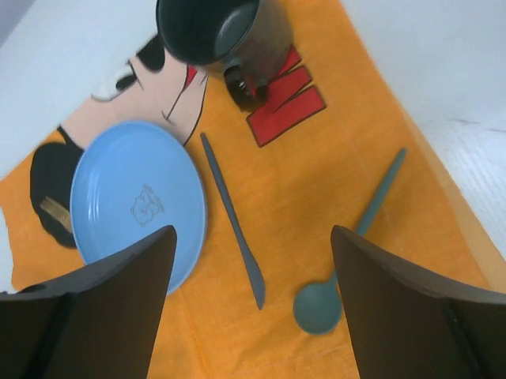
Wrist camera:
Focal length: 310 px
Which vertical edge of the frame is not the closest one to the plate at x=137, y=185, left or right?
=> right
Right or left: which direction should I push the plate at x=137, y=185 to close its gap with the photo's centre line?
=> right
